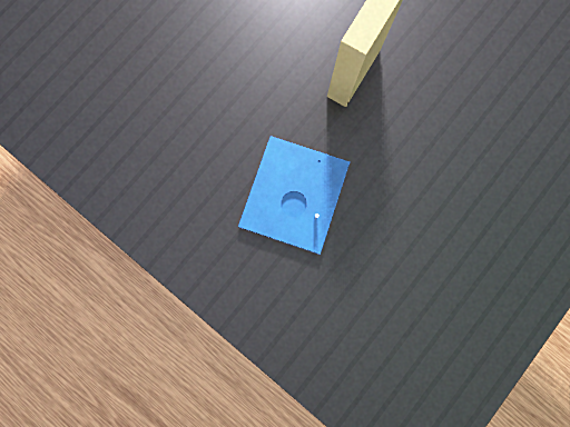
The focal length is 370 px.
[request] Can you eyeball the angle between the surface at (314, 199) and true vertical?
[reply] ~90 degrees
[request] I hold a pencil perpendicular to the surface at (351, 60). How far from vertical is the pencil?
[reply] ~90 degrees
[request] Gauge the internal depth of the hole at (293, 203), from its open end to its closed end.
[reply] ~0.7 cm
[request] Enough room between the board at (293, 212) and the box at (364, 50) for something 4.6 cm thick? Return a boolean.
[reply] true
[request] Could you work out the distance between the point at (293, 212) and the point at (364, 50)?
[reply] ~27.1 cm
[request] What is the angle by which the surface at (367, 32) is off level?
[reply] ~0 degrees
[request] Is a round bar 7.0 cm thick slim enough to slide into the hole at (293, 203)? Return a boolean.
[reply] false
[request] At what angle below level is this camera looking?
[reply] ~83 degrees
